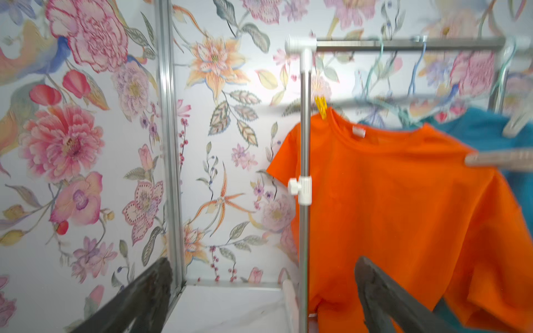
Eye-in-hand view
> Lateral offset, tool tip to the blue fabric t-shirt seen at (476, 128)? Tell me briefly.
Close to 34.8 centimeters to the right.
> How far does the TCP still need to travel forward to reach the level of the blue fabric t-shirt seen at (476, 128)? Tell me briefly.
Something like 23.2 centimeters.
